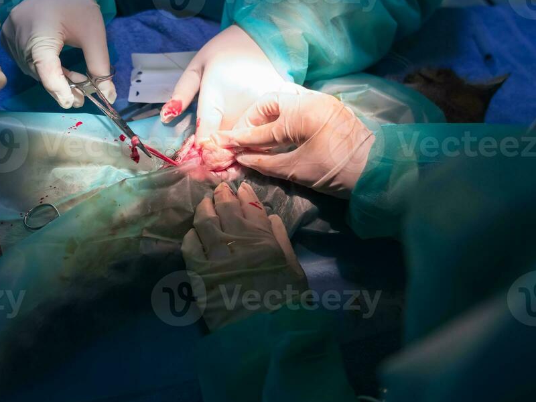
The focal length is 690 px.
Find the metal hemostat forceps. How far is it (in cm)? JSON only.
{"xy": [108, 108], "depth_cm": 51.8}
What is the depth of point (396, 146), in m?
0.468
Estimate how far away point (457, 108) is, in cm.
58.3
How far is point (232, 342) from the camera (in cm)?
39.0
